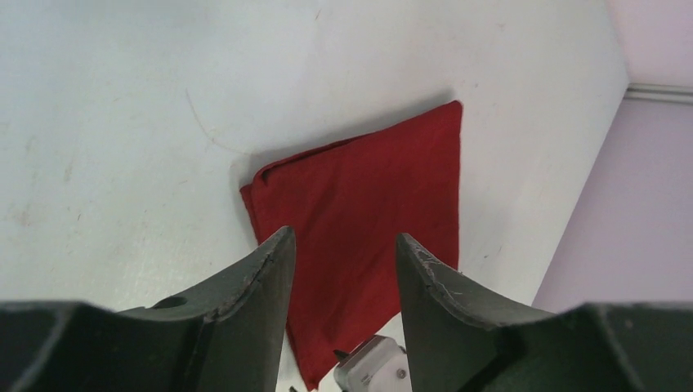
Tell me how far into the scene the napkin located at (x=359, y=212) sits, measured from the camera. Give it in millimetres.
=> 331 millimetres
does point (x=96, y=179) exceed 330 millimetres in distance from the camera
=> No
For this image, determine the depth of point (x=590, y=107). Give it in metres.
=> 0.671 metres
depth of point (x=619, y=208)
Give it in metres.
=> 0.789 metres
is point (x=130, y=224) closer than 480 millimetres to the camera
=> Yes
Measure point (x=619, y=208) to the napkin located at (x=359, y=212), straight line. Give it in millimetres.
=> 759 millimetres
